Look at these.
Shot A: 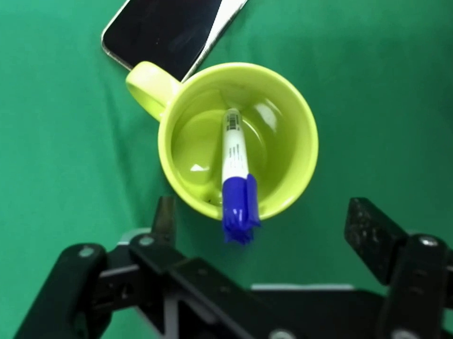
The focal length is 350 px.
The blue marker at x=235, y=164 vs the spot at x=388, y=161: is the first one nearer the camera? Yes.
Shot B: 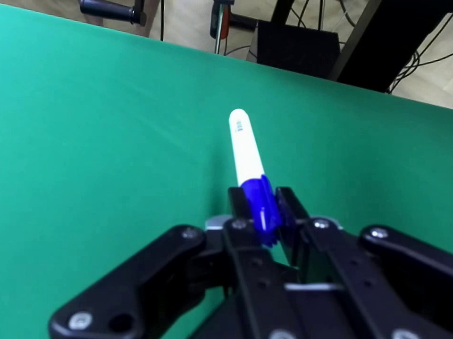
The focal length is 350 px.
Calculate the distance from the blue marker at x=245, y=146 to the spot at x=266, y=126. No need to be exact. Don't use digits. One hundred sixty-six millimetres.
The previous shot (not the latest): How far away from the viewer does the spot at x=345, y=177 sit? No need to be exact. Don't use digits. Two hundred ninety millimetres.
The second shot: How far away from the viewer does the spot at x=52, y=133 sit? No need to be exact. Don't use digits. Three hundred five millimetres.
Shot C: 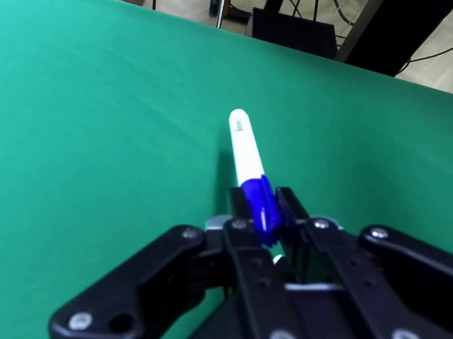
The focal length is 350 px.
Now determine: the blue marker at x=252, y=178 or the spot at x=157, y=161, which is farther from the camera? The spot at x=157, y=161.
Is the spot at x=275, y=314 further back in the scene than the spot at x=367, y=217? No.
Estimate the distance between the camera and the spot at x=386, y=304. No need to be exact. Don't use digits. Eighty-two millimetres.
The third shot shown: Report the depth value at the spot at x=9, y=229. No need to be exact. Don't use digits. Two hundred millimetres.
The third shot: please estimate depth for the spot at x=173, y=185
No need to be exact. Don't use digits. Two hundred forty-seven millimetres.
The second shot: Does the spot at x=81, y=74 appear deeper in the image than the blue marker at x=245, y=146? Yes.
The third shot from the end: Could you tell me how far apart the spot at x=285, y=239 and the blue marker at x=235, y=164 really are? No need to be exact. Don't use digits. One hundred thirteen millimetres.
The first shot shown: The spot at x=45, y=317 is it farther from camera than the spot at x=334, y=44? No.
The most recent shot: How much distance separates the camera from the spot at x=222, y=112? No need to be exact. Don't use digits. Three hundred three millimetres.
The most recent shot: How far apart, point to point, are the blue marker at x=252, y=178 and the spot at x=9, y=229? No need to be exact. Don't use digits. One hundred fifty millimetres.
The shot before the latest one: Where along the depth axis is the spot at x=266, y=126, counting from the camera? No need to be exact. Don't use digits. Three hundred sixty millimetres.
